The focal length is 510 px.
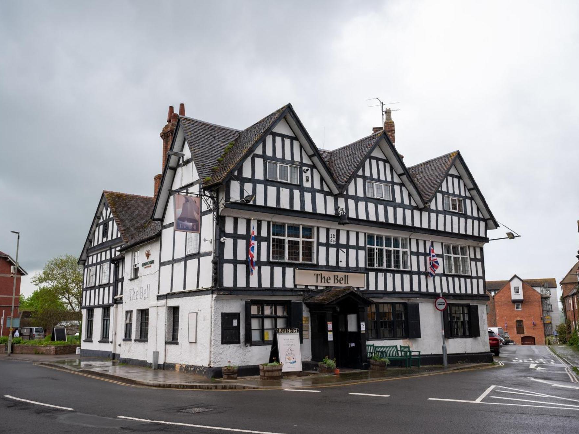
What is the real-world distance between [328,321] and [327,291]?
1.22 meters

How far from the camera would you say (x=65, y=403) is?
1244 centimetres

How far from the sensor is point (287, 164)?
70.9ft

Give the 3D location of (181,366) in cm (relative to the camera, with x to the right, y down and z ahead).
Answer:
(-436, 604, 2050)

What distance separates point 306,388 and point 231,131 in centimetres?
1280

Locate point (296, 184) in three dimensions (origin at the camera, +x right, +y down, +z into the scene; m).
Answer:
(0.28, -1.41, 21.61)

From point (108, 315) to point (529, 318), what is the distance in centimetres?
5885

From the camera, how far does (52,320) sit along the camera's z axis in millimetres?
59171

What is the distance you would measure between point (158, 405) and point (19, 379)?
358 inches

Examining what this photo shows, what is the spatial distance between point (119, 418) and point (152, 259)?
1479 centimetres

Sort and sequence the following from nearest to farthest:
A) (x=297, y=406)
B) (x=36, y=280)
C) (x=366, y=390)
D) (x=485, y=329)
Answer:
(x=297, y=406), (x=366, y=390), (x=485, y=329), (x=36, y=280)

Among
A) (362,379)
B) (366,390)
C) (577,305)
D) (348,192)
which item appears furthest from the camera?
(577,305)

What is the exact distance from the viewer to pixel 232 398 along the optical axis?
13468 millimetres

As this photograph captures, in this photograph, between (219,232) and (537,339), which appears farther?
(537,339)

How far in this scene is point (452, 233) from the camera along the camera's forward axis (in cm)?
2701

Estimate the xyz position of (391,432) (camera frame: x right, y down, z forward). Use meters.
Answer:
(1.73, 3.66, 8.61)

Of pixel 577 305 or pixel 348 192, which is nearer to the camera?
pixel 348 192

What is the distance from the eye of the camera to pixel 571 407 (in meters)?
11.4

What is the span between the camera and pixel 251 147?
65.3ft

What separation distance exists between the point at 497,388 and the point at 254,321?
9046mm

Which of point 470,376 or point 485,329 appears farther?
point 485,329

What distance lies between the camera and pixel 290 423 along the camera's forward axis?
375 inches

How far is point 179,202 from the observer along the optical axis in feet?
62.3
